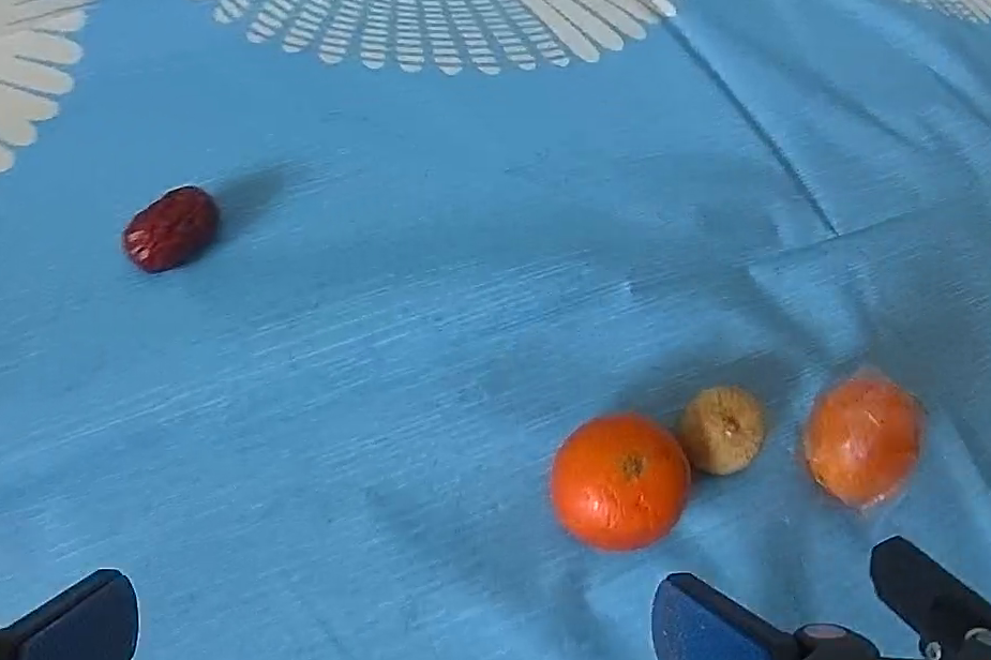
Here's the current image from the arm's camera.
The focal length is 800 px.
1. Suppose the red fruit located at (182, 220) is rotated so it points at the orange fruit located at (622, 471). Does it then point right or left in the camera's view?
right
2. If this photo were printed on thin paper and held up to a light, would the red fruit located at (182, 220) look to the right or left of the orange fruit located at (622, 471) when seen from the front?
left
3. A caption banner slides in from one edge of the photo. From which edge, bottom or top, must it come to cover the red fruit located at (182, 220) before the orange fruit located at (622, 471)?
top
